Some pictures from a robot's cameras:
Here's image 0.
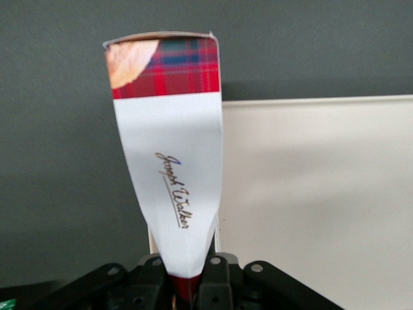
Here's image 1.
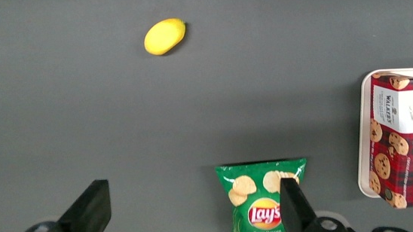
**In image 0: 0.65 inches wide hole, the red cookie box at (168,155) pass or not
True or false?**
False.

